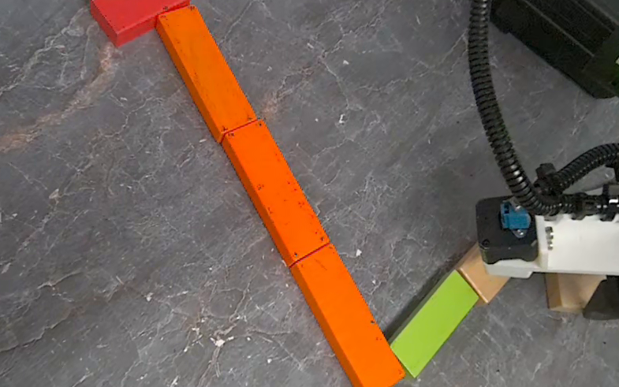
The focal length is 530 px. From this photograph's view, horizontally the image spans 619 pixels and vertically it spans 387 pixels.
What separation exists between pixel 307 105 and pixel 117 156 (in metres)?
0.139

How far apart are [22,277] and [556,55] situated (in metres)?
0.448

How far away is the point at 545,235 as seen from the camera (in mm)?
314

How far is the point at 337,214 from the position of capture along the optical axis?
0.361 meters

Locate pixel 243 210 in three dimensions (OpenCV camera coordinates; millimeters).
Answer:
(-44, 10, 337)

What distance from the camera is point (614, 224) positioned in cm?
31.0

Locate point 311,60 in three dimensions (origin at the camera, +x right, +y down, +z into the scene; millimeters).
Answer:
(-1, -92, 400)

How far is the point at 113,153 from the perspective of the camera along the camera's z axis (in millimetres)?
319

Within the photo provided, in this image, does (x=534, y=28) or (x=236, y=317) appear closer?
(x=236, y=317)

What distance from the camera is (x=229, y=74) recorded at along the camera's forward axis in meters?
0.353

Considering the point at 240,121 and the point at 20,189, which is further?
the point at 240,121

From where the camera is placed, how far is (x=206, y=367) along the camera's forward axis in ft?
0.965

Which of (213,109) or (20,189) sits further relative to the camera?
(213,109)

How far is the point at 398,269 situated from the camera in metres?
0.362

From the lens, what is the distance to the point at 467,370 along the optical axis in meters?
0.353

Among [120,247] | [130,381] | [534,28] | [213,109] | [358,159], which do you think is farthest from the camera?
[534,28]

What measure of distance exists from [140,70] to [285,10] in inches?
4.87

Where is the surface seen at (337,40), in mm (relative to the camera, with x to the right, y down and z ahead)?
(19, -109, 416)

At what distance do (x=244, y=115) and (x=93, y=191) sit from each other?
0.345 ft

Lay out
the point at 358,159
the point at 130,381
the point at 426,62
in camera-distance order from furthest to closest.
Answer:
the point at 426,62, the point at 358,159, the point at 130,381

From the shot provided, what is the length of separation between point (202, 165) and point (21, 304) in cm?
13.1

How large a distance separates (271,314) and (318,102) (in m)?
0.151

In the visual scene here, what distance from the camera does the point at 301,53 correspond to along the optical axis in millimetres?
399
